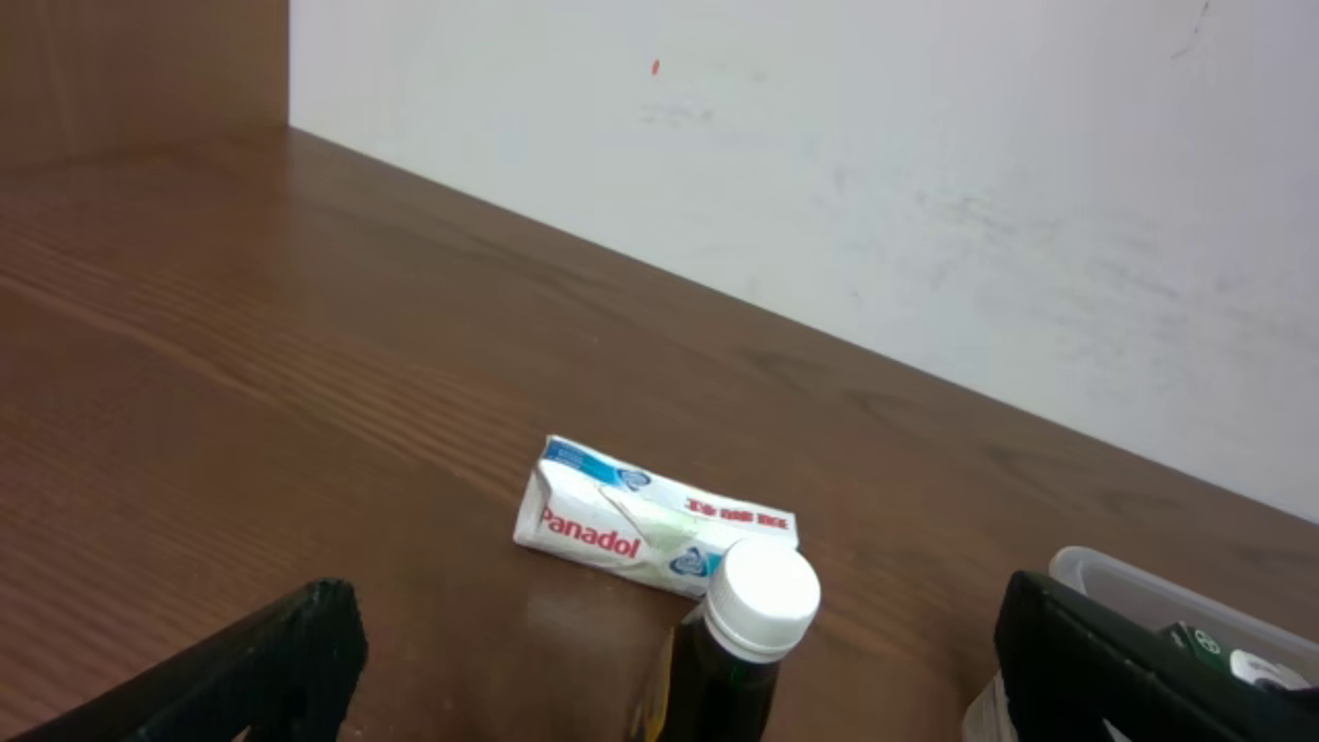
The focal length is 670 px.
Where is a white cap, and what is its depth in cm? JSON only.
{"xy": [763, 598], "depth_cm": 18.3}
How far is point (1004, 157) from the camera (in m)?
0.521
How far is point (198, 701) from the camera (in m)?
0.064
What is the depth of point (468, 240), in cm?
57.8
